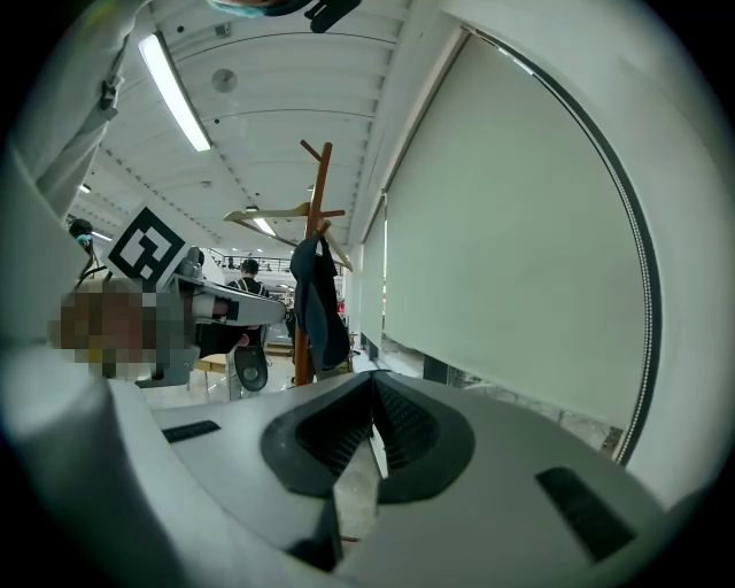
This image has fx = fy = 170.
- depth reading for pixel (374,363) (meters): 2.51
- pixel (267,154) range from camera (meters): 1.71
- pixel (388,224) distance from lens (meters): 1.84
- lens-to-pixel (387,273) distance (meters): 1.77
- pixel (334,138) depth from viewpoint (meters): 1.56
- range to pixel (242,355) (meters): 1.41
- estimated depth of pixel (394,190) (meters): 1.67
